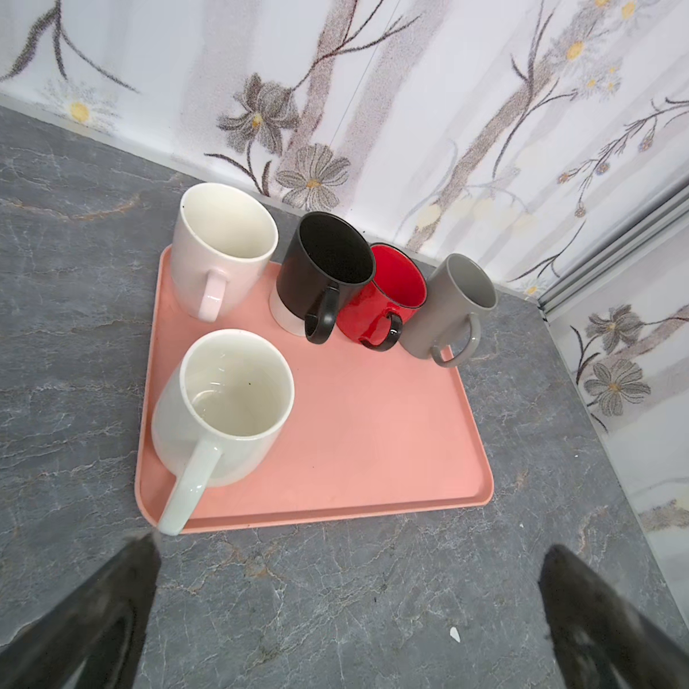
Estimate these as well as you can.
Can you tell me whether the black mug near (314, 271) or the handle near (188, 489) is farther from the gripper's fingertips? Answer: The black mug
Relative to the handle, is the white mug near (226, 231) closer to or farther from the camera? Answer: Farther
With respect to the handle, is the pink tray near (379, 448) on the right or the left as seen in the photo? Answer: Right
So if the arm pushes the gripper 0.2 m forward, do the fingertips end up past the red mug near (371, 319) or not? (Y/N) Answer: N
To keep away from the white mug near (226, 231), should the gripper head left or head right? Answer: Right
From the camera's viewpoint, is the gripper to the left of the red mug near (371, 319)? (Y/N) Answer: Y
